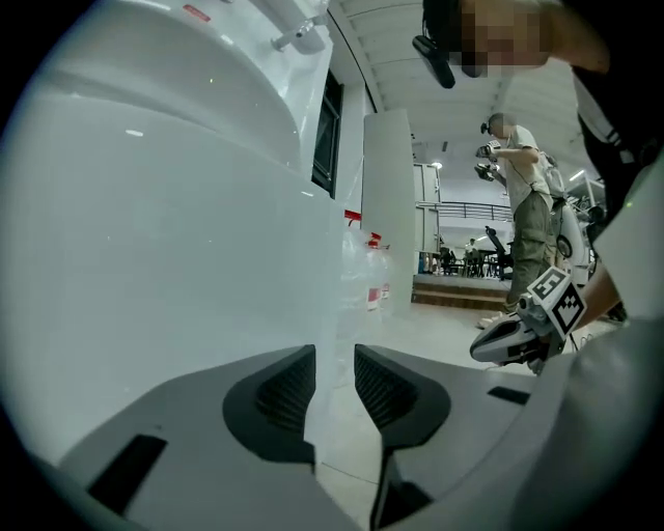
point (446,138) or point (396,163) in front = point (396,163)
point (289,365) distance from viewpoint (centimeters) = 8.0
point (449,315) depth value (centimeters) = 111.6
point (398,326) camera depth (centimeters) = 87.0
